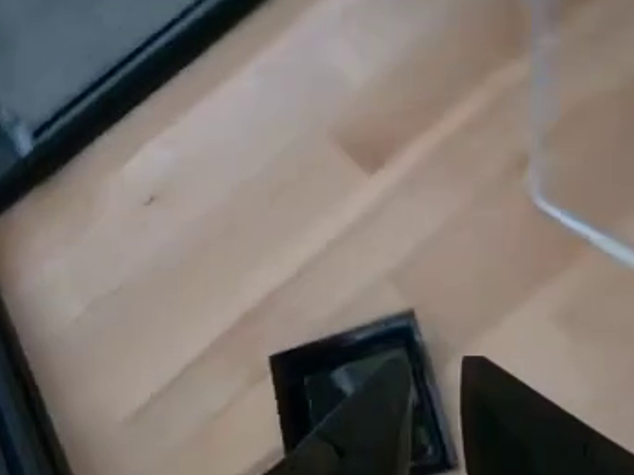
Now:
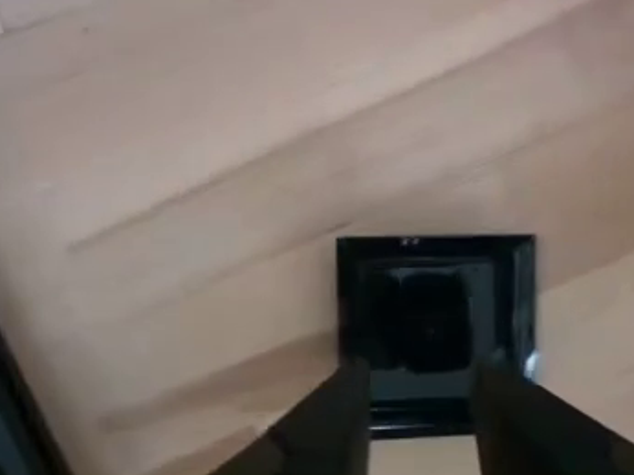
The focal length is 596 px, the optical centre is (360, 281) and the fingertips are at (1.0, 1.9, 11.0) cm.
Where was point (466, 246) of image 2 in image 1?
[377, 338]
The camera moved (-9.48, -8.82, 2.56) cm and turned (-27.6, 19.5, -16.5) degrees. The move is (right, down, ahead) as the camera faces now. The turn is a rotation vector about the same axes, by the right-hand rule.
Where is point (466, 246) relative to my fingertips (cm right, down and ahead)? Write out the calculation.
Same point in image 1: (377, 338)
Lens distortion: small
Corrected for the turn = (377, 338) rotated by (27.6, -19.5, 16.5) degrees = (186, 5)
Disparity in x = 186 − 466 = -280 px
Pixels from centre = 186 − 360 = -174 px
Depth = (focal length × move right − pixels from centre × move ahead) ÷ disparity = (596 × (-9.48) − (-174) × 2.56) ÷ (-280) = (-5650.08 − (-445.44)) ÷ (-280) = -5204.64 ÷ (-280) = 18.6 cm
Right of the camera = (x − centre x) × depth ÷ focal length = (466 − 360) × 18.6 ÷ 596 = 3.3 cm
Down from the camera = (y − centre y) × depth ÷ focal length = (246 − 281) × 18.6 ÷ 596 = -1.1 cm
Offset = (right, down, depth) − fingertips = (3.3, -1.1, 18.6) − (1.0, 1.9, 11.0) = (2.3, -3.0, 7.6) cm
Would the fingertips close on that exact spot? no
